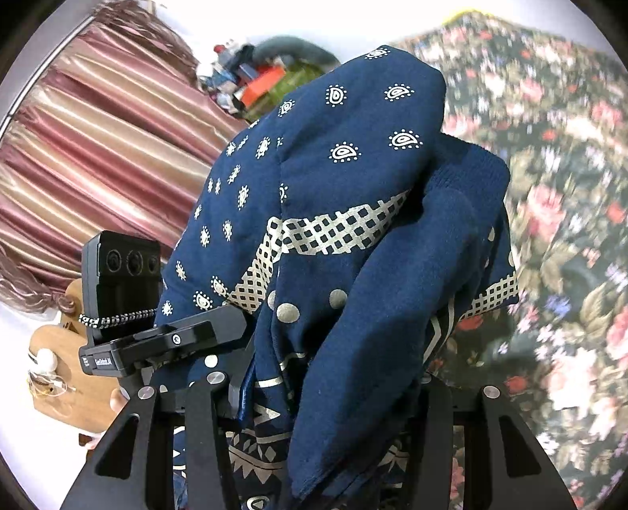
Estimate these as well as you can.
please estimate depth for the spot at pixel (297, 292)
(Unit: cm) 7.6 cm
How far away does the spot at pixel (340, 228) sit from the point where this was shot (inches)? 3.0 in
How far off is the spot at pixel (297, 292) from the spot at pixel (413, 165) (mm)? 54 mm
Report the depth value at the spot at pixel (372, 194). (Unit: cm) 7.1 cm
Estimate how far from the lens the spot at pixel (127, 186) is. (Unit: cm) 119.9 cm
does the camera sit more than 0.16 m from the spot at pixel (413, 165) no
